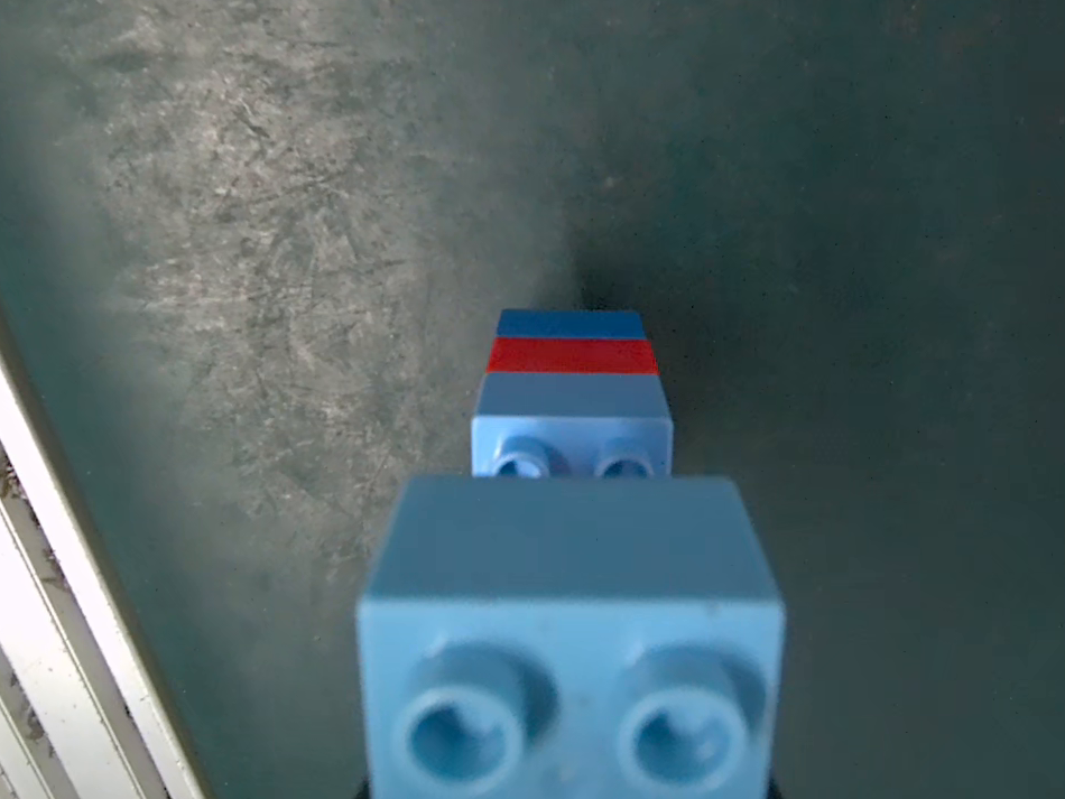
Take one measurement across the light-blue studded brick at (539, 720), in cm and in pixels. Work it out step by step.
True size ≈ 3.1 cm
Opposite edges: (366, 719), (773, 723)
Apparent size = √((773 − 366)² + (723 − 719)²) = 407 px
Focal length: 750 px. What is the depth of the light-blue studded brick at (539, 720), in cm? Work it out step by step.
Depth = focal length × true size / apparent size = 750 × 3.1 / 407 = 5.7 cm
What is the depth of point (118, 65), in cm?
19.3
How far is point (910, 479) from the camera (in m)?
0.225
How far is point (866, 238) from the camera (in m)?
0.205
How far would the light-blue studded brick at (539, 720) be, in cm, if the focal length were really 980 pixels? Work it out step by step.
Depth = focal length × true size / apparent size = 980 × 3.1 / 407 = 7.5 cm
